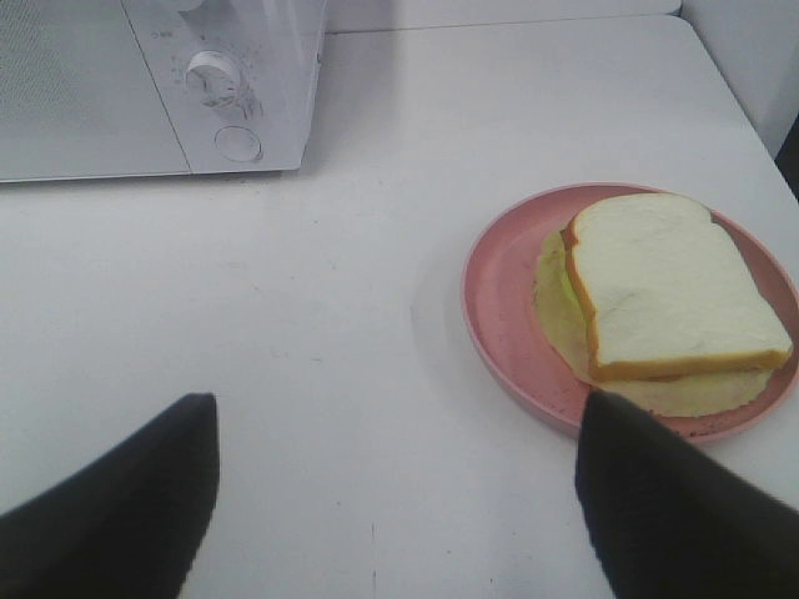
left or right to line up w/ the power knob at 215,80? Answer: left
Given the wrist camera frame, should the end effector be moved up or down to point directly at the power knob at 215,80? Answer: up
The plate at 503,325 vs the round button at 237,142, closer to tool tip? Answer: the plate
